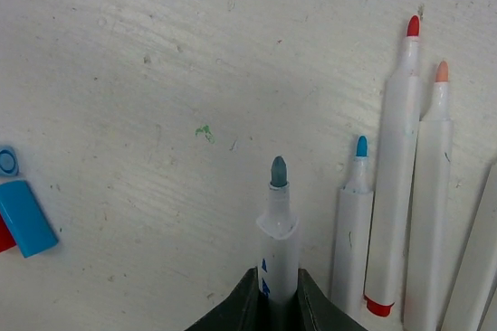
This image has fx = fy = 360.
Where does the thin white plastic pen at pixel (435, 125) sit, left or right, with respect to the gripper?
=> right
How much does the wrist need to advance for the fingertips to be even with the thin white plastic pen at pixel (435, 125) in cm? Leave out the unit.
=> 2.4
What's the spacing between the jaw tips and the blue pen cap at pixel (23, 217) in cm? Leave out the unit.
=> 10.4
